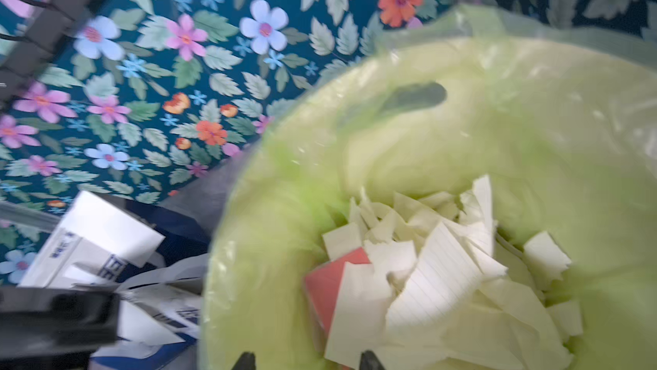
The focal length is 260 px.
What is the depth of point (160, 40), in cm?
47.8
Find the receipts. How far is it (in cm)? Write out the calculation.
Position in the image: (438, 281)
Edges: (409, 276), (461, 304)
Apparent span = √((461 - 409)² + (304 - 276)²) = 59 px
Actual span ≈ 5.4 cm
Distance = focal length · actual span / apparent span = 260 · 5.4 / 59 = 23.8 cm
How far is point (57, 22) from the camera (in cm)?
40.5
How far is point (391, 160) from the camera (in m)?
0.258
